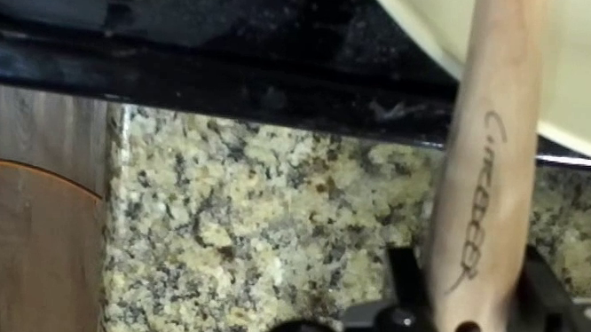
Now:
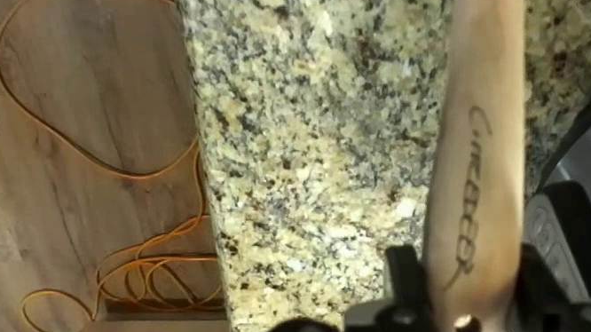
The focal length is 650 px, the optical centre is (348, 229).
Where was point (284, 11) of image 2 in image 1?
[229, 253]
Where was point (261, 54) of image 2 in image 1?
[193, 296]
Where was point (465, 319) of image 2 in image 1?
moved
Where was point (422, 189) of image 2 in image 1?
out of view
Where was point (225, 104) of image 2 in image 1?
out of view
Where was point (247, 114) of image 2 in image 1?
out of view
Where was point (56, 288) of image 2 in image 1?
out of view
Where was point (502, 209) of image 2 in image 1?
moved
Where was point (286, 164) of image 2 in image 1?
out of view
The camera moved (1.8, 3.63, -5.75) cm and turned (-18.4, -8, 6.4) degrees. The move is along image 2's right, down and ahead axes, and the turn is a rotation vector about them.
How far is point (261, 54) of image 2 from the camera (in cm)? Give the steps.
In image 1: (193, 296)
Lens distortion: small
With the camera's turn undone = (193, 296) rotated by (18.4, 8, -6.4) degrees = (282, 98)
Disparity in y = 98 - 54 = 44 px
Pixels from centre = 98 - 229 = -131 px
Depth = (focal length * move down - pixels from centre * move ahead) / disparity = (650 * 3.63 - (-131) * (-5.75)) / 44 = (2359.5 - 753.25) / 44 = 1606.25 / 44 = 36.5 cm
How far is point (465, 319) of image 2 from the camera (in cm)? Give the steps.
In image 1: it moved, so can't triangulate
Depth ~ 15.7 cm
